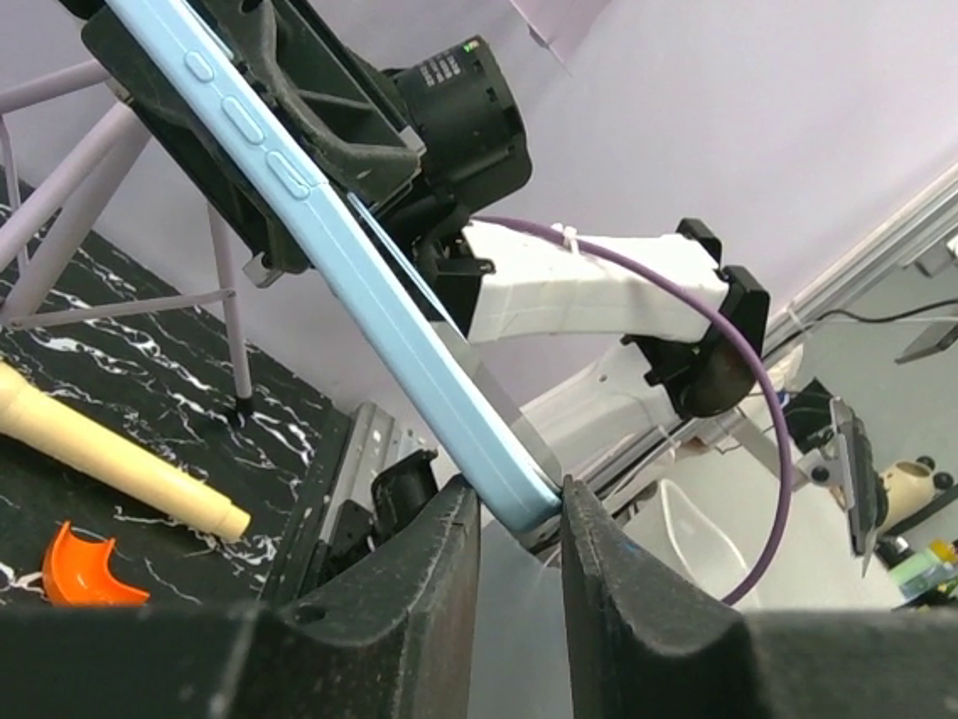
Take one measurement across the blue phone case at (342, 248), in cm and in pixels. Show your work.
Actual span ≈ 1.2 cm
Edge pixels: (317, 267), (363, 233)
Span in the image = √((363 - 317)² + (267 - 233)²) = 57 px
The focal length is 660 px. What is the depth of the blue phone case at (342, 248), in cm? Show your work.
Depth = focal length × actual span / span in the image = 660 × 1.2 / 57 = 13.9 cm
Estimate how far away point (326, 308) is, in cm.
75.9
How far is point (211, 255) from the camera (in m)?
0.721
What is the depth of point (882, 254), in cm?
74.0
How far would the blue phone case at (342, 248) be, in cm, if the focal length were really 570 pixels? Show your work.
Depth = focal length × actual span / span in the image = 570 × 1.2 / 57 = 12.0 cm
